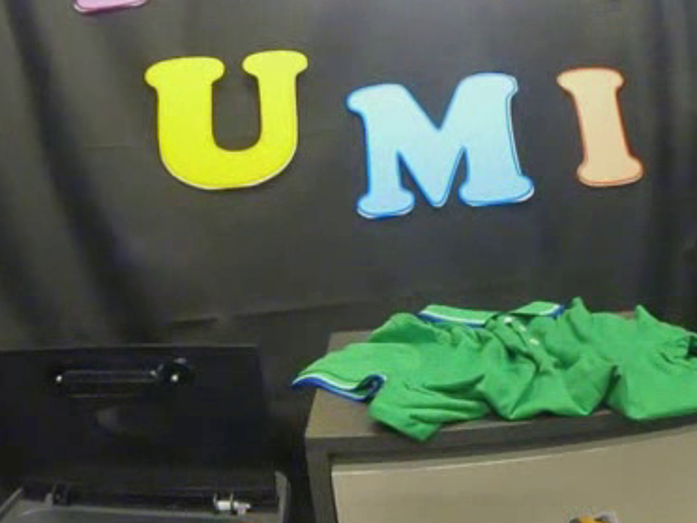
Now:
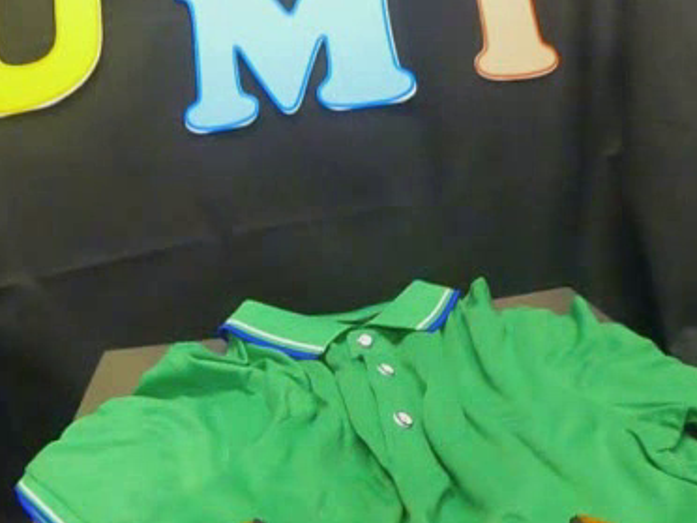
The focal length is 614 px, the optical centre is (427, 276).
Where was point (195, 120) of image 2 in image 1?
[366, 208]
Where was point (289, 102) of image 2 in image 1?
[437, 198]
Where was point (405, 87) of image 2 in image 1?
[525, 190]
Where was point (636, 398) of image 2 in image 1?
[664, 345]
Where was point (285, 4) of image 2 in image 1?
[435, 122]
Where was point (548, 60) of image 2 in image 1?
[635, 170]
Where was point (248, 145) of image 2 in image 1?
[405, 229]
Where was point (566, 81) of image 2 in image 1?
[650, 186]
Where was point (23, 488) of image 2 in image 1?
[308, 375]
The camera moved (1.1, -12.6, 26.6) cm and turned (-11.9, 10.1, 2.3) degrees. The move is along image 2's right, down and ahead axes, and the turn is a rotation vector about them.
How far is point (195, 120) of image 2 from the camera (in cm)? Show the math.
Same point in image 1: (366, 208)
Lens distortion: too large to triangulate
Estimated depth ≈ 85.1 cm
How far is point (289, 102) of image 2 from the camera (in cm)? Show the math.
Same point in image 1: (437, 198)
Lens distortion: too large to triangulate
Estimated depth ≈ 88.2 cm
